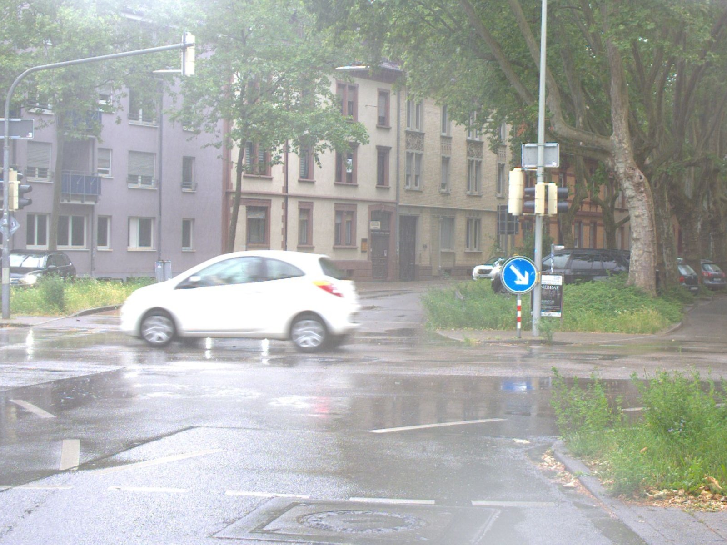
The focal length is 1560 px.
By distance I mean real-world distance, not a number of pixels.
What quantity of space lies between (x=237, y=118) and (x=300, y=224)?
7.33 meters

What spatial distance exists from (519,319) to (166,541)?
24.9 m

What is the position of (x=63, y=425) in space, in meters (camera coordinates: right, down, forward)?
(-5.79, 2.94, 29.95)

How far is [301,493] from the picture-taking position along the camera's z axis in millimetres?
9458

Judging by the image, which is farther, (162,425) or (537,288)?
(537,288)

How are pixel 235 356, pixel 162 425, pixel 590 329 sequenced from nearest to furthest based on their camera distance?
pixel 162 425
pixel 235 356
pixel 590 329

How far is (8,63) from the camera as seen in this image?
5122 centimetres

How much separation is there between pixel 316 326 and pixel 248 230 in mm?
45186

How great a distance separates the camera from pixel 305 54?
208ft

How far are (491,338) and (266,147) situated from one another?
159ft

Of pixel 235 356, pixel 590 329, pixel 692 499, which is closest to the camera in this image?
pixel 692 499

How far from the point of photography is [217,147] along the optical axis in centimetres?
7151

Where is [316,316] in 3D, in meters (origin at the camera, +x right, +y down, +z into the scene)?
(-0.69, 0.64, 22.64)

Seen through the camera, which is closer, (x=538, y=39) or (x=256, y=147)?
(x=538, y=39)

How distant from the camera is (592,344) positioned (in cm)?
2764

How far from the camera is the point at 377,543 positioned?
7.89m

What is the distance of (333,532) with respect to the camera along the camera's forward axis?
323 inches

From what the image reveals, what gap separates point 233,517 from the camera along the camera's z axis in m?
8.62

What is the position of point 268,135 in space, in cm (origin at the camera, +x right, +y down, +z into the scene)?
(-394, -563, 6426)

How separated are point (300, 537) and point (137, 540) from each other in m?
0.84

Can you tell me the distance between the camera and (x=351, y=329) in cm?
2253

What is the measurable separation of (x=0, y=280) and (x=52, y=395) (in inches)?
94.7
